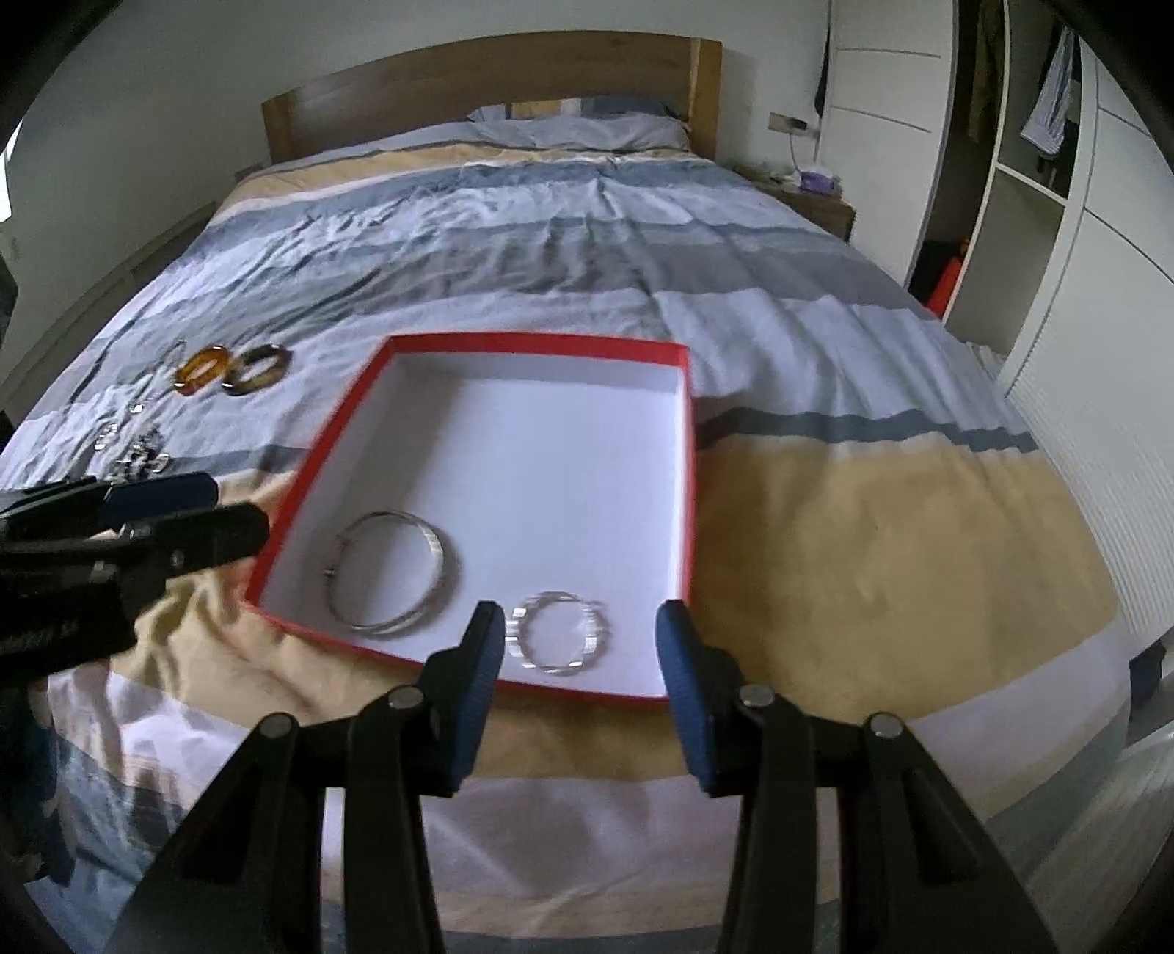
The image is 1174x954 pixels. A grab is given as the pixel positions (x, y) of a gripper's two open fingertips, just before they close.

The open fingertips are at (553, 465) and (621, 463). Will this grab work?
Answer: No

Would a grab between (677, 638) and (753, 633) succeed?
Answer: No

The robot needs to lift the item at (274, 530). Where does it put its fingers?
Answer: [[650, 454], [715, 455]]

